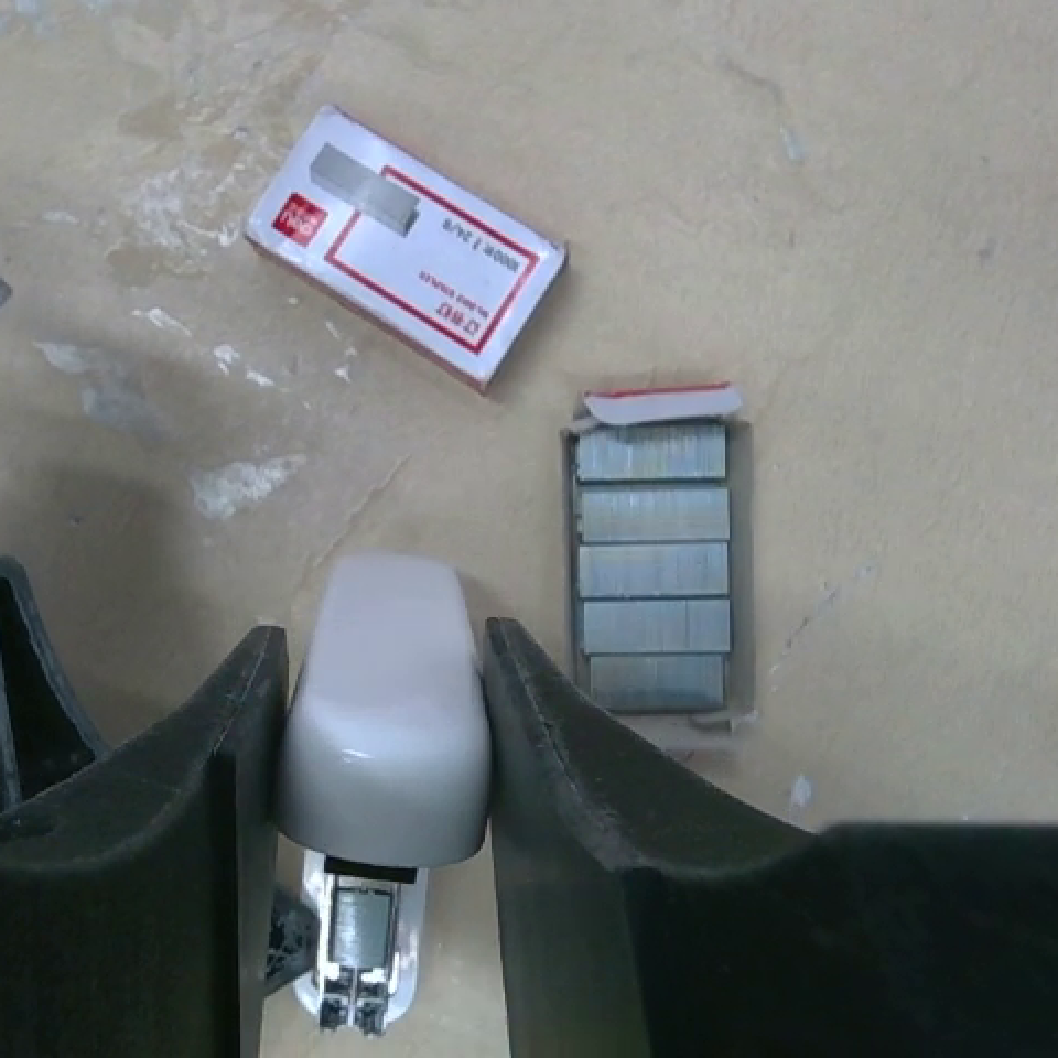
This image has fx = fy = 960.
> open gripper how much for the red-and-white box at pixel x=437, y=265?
About 3.6 centimetres across.
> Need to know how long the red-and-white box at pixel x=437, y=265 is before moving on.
That's around 6.8 centimetres.
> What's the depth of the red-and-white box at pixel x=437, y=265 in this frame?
The depth is 22.1 centimetres.
